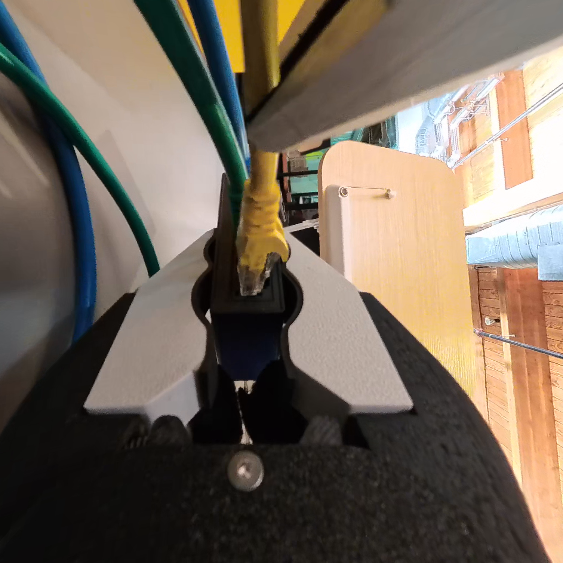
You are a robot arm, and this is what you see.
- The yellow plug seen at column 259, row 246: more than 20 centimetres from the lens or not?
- No
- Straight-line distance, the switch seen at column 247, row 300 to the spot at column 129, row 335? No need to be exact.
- About 4 centimetres
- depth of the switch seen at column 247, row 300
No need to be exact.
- About 10 centimetres
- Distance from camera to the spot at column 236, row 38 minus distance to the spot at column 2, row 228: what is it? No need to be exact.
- About 15 centimetres
